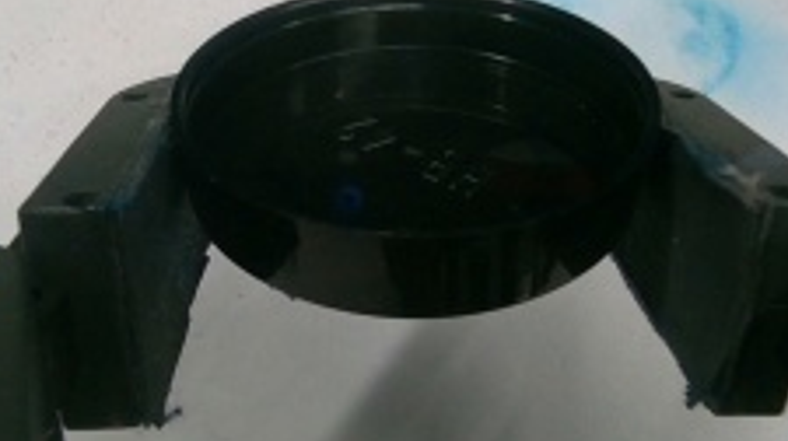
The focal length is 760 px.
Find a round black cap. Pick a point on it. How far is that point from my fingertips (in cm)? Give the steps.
Where the fingertips would meet: at (398, 149), depth ≈ 10.8 cm
Round black cap: at (418, 159), depth ≈ 9.2 cm
Ahead = object depth - fingertip depth = 9.2 - 10.8 = -1.6 cm
Right of the fingertips ≈ 0.2 cm
Down from the fingertips ≈ 0.2 cm
Distance = √(ahead² + right² + down²) = √((-1.6)² + 0.2² + 0.2²) = 1.6 cm
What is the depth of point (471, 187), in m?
0.088
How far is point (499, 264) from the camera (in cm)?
6.9
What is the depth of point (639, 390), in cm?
12.7
